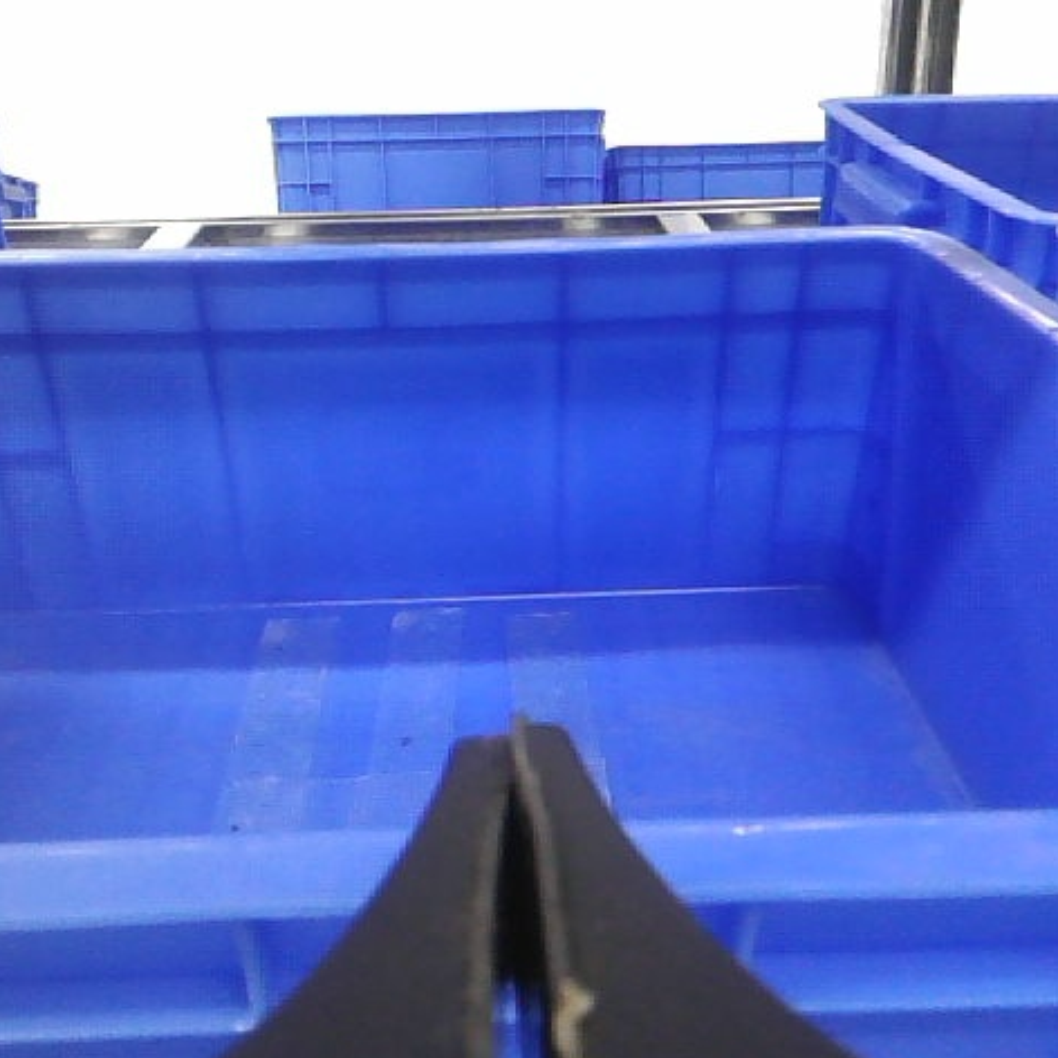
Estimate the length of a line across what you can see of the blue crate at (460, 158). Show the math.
True span ≈ 32.0 cm
Edge pixels: (277, 165), (602, 157)
Span in the image = √((602 − 277)² + (165 − 157)²) = 325 px
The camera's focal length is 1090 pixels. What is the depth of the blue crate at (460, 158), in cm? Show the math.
Depth = focal length × true span / span in the image = 1090 × 32.0 / 325 = 107.3 cm
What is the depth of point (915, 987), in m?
0.16
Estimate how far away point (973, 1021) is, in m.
0.17
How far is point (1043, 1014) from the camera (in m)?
0.17
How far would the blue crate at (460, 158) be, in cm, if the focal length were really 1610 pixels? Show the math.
Depth = focal length × true span / span in the image = 1610 × 32.0 / 325 = 158.5 cm
